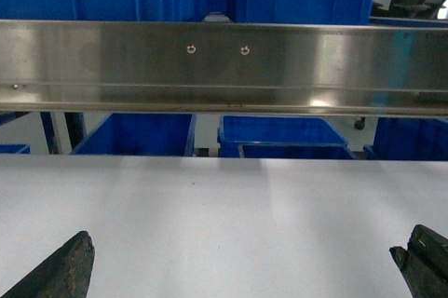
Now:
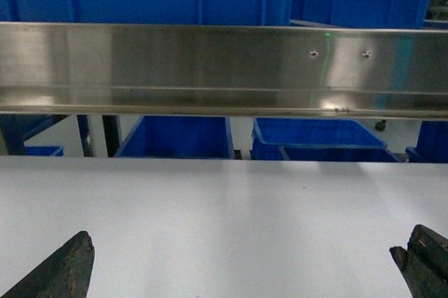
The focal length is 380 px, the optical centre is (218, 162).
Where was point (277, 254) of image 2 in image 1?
[141, 247]
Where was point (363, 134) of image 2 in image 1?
[329, 132]
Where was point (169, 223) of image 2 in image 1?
[48, 216]
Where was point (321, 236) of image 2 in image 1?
[194, 230]
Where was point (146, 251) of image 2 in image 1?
[13, 244]
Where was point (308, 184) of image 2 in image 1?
[203, 179]
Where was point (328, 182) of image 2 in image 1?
[223, 178]
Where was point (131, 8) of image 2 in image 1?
[8, 5]
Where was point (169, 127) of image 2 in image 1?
[137, 124]
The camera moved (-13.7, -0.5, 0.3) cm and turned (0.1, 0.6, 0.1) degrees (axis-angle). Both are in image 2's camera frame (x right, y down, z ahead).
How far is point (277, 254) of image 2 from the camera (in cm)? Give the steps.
In image 1: (141, 247)
Lens distortion: small
With the camera's turn undone = (141, 247) rotated by (-0.1, -0.6, -0.1) degrees = (137, 248)
Parallax in x = 137 − 277 = -140 px
Pixels from centre = 137 − 218 = -81 px
Depth = (focal length × move right − pixels from centre × move ahead) / parallax = (380 × (-13.7) − (-81) × 0.3) / (-140) = (-5206 − (-24.3)) / (-140) = -5181.7 / (-140) = 37.0 cm
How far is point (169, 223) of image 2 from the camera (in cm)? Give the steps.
In image 1: (48, 216)
Lens distortion: small
With the camera's turn undone = (48, 216) rotated by (-0.1, -0.6, -0.1) degrees = (43, 217)
Parallax in x = 43 − 169 = -126 px
Pixels from centre = 43 − 218 = -175 px
Depth = (focal length × move right − pixels from centre × move ahead) / parallax = (380 × (-13.7) − (-175) × 0.3) / (-126) = (-5206 − (-52.5)) / (-126) = -5153.5 / (-126) = 40.9 cm
